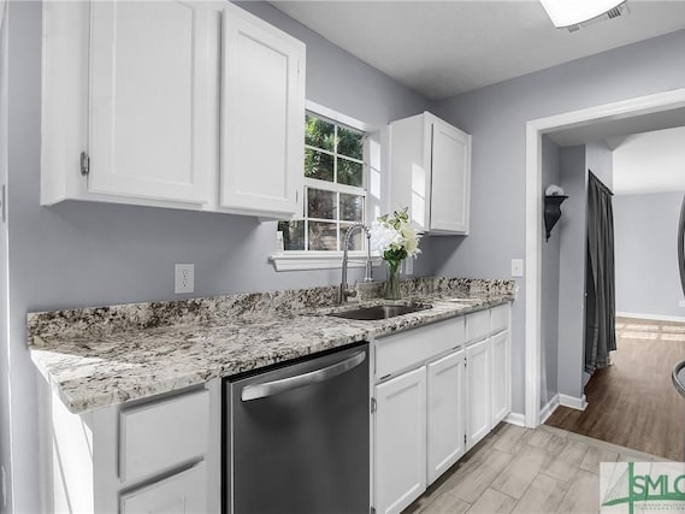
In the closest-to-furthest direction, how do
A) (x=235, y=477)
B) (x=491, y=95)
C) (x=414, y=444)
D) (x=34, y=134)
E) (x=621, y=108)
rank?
1. (x=235, y=477)
2. (x=34, y=134)
3. (x=414, y=444)
4. (x=621, y=108)
5. (x=491, y=95)

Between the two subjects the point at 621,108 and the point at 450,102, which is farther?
the point at 450,102

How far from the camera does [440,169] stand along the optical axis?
109 inches

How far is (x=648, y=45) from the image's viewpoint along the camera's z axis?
2.37 meters

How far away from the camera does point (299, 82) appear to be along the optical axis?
1.70 meters

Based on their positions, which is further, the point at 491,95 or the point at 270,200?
the point at 491,95

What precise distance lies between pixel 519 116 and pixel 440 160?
701 mm

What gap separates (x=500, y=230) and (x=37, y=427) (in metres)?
2.84

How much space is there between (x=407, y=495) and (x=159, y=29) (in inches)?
81.8

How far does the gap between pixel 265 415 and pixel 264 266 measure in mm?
945

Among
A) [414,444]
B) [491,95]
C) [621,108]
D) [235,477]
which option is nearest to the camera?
[235,477]

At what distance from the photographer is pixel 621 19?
2.19 meters

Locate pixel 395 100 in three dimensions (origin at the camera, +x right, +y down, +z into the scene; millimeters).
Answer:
(389, -1151, 2905)

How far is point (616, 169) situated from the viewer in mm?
5900

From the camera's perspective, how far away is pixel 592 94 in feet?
8.41

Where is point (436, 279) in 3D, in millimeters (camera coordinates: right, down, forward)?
(758, 184, 3196)

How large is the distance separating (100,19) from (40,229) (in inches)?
27.0

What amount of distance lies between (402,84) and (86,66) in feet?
7.62

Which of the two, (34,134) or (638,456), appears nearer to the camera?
(34,134)

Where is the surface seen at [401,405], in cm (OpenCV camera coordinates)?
(26, 65, 174)

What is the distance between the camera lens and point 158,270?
1580mm

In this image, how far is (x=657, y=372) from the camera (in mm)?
4217

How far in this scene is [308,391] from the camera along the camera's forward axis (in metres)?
1.27
